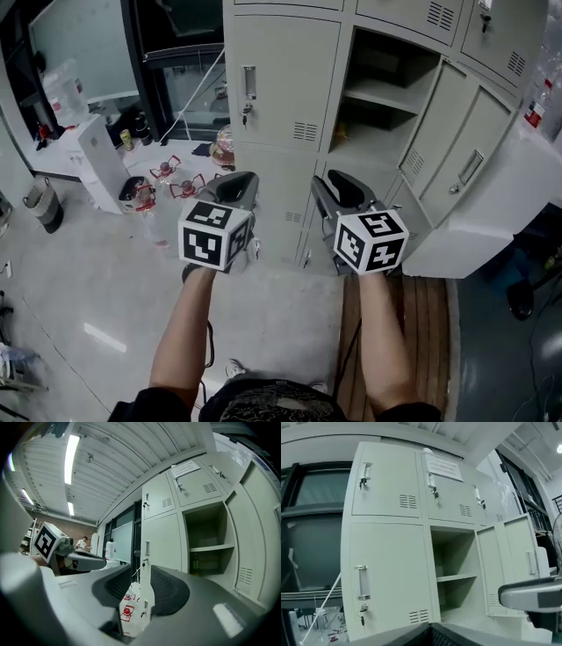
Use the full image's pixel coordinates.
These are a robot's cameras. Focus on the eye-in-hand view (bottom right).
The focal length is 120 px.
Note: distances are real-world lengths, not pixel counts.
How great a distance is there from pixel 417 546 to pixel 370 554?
0.538 ft

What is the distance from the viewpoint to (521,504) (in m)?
2.51

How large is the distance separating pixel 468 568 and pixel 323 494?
161.4cm

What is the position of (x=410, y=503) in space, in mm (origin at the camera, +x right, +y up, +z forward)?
(-42, 124, 497)

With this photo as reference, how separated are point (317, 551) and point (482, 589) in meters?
1.38

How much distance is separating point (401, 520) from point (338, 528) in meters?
0.96

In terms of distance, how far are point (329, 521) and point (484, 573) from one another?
1369mm

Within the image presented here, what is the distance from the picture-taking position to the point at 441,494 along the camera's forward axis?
0.57 meters

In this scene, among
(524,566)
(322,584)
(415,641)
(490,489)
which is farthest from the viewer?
(322,584)

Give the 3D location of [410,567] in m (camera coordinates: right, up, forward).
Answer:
(-0.036, -0.112, 0.401)

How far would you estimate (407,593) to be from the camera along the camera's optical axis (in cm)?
36.3

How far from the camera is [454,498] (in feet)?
1.95

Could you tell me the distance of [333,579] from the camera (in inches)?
37.57

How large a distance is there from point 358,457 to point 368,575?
52.3 centimetres

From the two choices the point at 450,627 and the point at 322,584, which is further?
the point at 322,584

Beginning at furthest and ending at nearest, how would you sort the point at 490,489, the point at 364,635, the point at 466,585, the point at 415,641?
1. the point at 490,489
2. the point at 466,585
3. the point at 364,635
4. the point at 415,641

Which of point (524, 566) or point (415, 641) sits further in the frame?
point (524, 566)

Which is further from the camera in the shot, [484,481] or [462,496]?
[484,481]

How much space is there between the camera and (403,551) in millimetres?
413

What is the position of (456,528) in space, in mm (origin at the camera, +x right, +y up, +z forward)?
(155, 24, 542)

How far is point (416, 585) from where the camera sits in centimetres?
38.4

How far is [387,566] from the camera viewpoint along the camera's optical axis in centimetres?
37.6

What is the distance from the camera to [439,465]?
0.65 m
